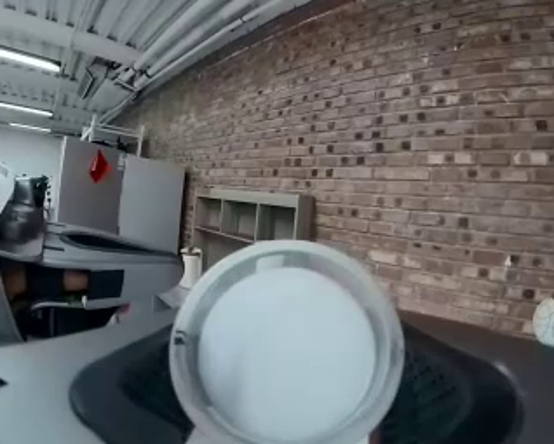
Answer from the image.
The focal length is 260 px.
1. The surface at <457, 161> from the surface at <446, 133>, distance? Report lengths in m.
About 0.116 meters.
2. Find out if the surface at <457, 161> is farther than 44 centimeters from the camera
Yes.
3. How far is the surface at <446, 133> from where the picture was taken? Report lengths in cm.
About 85.1 centimeters.
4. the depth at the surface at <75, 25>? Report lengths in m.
About 1.892 meters.
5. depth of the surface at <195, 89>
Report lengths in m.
About 2.138 meters.
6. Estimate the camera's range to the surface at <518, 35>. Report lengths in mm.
About 605 millimeters.
